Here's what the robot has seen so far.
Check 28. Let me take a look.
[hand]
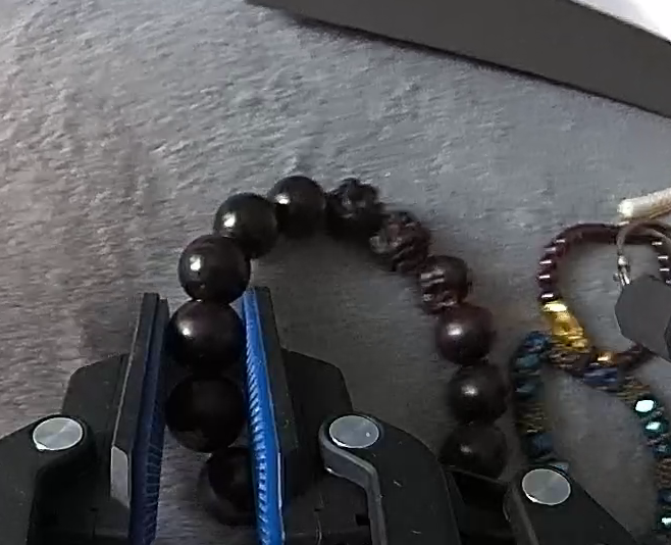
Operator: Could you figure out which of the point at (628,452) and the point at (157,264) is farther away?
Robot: the point at (628,452)
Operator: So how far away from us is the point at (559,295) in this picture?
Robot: around 6.7 inches
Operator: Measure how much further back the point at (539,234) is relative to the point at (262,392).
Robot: around 3.7 inches
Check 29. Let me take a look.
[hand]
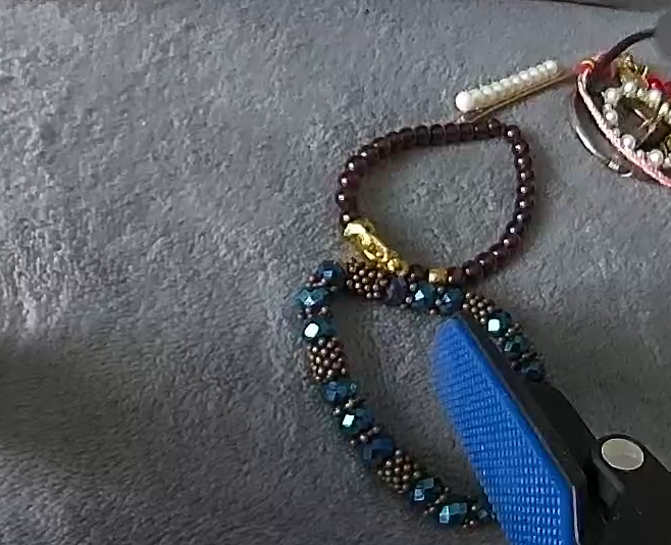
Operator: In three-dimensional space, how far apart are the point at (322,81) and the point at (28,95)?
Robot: around 3.3 inches
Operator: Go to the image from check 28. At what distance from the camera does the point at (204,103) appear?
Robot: around 6.2 inches
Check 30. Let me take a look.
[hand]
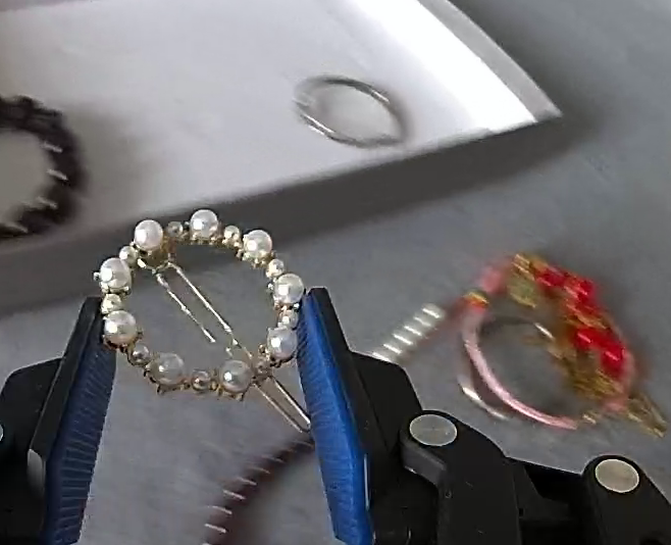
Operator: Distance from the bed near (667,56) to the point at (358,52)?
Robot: around 12.1 inches
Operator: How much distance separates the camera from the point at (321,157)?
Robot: around 10.3 inches
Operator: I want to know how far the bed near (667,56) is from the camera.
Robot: around 17.8 inches
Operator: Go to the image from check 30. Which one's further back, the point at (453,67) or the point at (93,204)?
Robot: the point at (453,67)
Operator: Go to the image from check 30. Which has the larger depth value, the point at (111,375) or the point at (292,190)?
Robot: the point at (292,190)
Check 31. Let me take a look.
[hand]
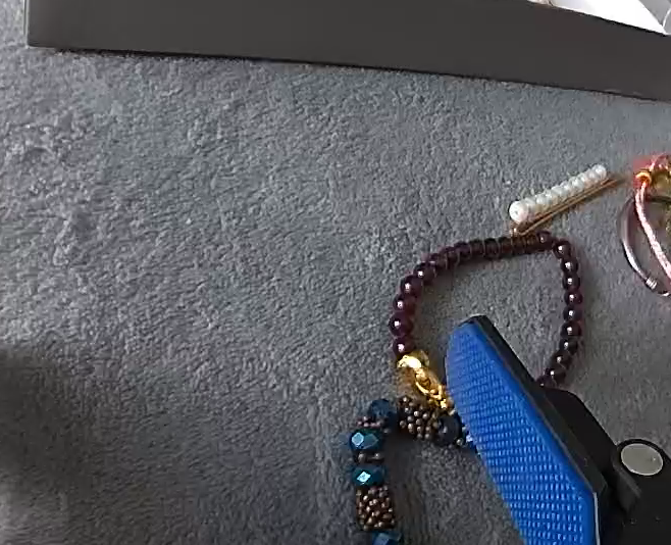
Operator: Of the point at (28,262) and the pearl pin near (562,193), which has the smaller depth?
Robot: the point at (28,262)
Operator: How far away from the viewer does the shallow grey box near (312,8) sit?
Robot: around 6.5 inches
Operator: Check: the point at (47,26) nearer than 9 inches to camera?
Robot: yes
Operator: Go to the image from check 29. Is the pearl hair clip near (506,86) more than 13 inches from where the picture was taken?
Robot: no
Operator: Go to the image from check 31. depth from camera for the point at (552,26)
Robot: around 7.9 inches
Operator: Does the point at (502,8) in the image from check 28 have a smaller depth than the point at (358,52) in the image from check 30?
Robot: yes
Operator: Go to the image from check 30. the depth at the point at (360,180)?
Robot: around 8.5 inches
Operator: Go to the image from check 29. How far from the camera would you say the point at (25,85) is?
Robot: around 5.7 inches
